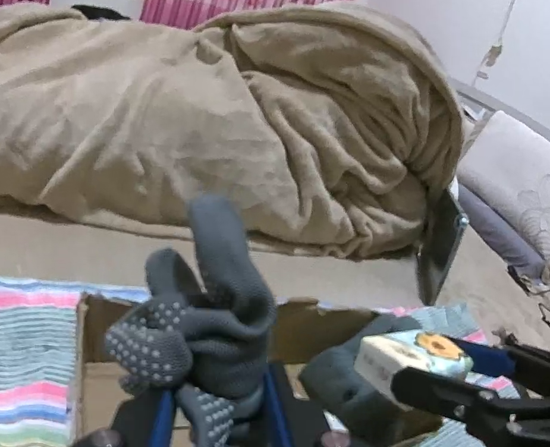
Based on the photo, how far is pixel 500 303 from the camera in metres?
0.75

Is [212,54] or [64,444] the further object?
[212,54]

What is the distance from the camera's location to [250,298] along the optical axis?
0.344 feet

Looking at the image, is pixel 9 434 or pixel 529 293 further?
pixel 529 293

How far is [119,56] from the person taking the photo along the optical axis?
497mm

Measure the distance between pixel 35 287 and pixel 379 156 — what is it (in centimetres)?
49.8

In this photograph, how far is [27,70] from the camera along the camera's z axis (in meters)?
0.37

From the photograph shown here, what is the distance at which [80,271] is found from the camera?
1.110 ft

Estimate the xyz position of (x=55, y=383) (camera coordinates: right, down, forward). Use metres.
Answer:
(-0.150, 0.107, 0.200)

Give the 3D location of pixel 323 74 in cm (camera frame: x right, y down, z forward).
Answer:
(7.8, -22.6, 51.9)

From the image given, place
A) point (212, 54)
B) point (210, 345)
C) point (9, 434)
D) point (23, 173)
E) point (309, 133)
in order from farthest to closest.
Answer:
point (212, 54)
point (309, 133)
point (23, 173)
point (9, 434)
point (210, 345)

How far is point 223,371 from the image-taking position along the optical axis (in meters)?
0.10

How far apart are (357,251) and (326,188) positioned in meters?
0.14

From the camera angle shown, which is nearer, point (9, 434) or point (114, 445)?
point (114, 445)

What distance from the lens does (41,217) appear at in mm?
380

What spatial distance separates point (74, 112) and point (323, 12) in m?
0.37

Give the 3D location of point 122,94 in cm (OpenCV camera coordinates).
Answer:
(-17.7, -16.3, 39.9)

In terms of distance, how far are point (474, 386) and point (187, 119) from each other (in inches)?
15.91

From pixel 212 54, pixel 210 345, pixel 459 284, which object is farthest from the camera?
pixel 459 284

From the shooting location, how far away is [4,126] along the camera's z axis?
315mm

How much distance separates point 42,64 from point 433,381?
1.762 ft

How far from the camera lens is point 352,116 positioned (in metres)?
0.53

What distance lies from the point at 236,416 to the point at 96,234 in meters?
0.36
